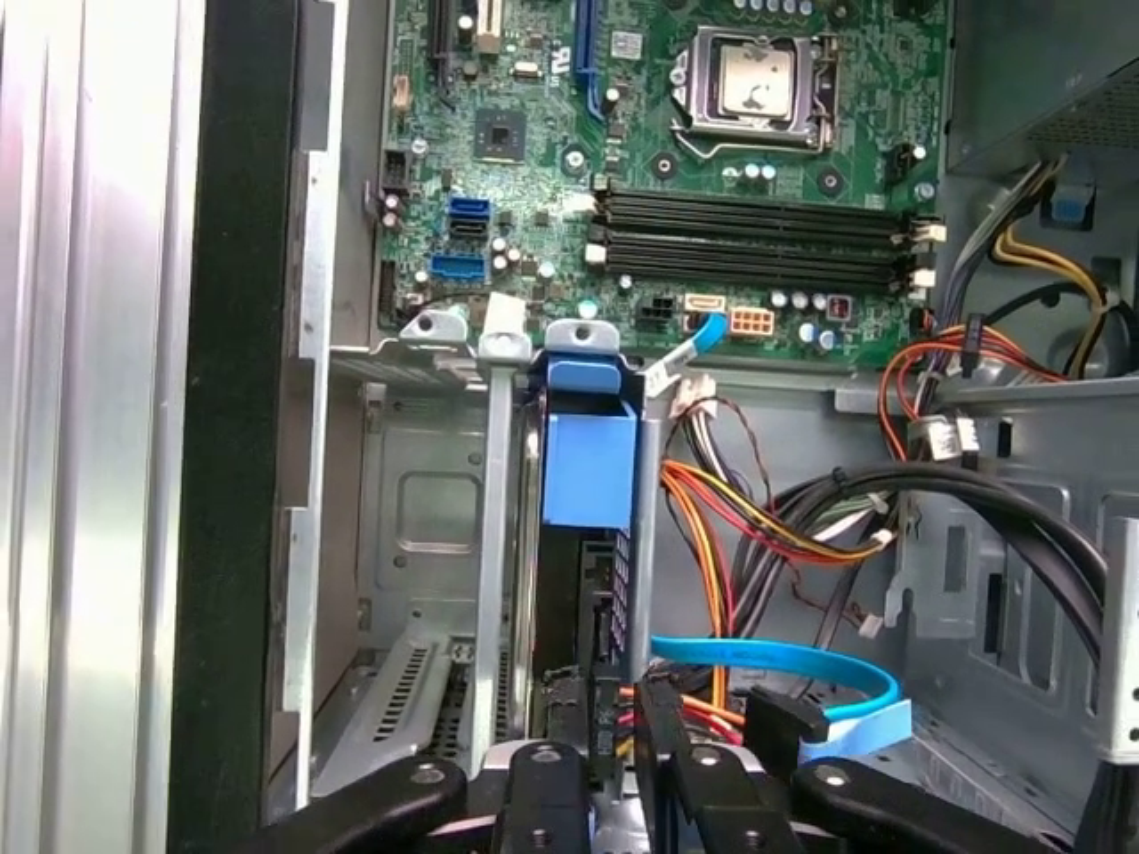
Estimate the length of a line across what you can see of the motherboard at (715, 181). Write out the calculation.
Real size ≈ 24.8 cm
Edge pixels: (381, 178), (937, 183)
Apparent size = sqrt((937 - 381)^2 + (183 - 178)^2) = 556 px
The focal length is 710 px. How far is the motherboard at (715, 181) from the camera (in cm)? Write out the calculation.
Depth = focal length * real size / apparent size = 710 * 24.8 / 556 = 31.7 cm
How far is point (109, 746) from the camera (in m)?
0.317
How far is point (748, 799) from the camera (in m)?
0.097
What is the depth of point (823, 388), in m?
0.327
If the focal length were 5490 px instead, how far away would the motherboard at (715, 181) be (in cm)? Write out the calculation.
Depth = focal length * real size / apparent size = 5490 * 24.8 / 556 = 244.9 cm
